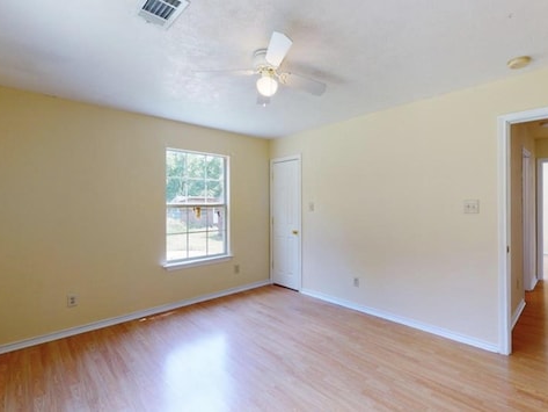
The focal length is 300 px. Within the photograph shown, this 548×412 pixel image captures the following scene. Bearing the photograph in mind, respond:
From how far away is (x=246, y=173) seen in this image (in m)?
4.71

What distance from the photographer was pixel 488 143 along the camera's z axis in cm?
251

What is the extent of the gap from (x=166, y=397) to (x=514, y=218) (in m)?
3.74

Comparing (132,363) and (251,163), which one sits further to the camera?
(251,163)

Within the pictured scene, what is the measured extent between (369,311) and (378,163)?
70.2 inches

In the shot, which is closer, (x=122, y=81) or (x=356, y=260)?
(x=122, y=81)

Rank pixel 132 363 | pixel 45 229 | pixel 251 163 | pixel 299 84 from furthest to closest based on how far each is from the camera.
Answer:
pixel 251 163
pixel 45 229
pixel 132 363
pixel 299 84

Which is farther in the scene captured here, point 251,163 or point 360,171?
point 251,163

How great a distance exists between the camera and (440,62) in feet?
7.07

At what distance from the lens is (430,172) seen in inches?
116

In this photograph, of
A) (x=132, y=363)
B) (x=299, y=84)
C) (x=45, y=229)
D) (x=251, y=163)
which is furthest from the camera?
(x=251, y=163)

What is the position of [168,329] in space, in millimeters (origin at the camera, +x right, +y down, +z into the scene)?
(-1100, 1307, 3315)

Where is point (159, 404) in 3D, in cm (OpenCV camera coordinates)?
(-75, 132, 209)

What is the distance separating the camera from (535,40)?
180cm

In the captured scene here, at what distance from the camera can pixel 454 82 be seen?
2.52 m

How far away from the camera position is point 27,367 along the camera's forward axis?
2.65 m

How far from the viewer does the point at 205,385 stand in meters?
2.28

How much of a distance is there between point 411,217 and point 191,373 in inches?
99.8

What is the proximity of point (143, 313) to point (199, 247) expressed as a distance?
104 cm

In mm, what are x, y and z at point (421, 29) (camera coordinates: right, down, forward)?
(902, -1074, 1746)

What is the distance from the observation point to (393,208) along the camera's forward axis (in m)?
3.27

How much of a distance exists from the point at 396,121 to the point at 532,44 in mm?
1426

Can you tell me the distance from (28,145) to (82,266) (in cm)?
126
